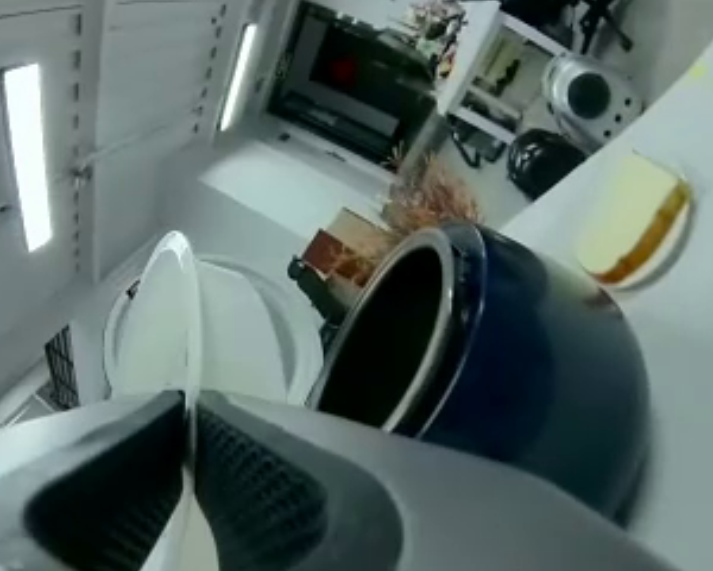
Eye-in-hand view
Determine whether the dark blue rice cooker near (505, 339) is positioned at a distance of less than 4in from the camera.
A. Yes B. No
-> B.
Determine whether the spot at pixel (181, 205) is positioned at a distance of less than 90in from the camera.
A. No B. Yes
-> A.
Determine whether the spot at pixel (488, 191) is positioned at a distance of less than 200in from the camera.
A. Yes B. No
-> A.
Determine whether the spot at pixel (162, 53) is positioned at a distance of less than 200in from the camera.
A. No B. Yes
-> B.
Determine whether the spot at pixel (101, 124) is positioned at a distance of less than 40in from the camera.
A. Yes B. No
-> B.
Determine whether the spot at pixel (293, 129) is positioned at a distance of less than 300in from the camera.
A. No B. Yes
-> B.
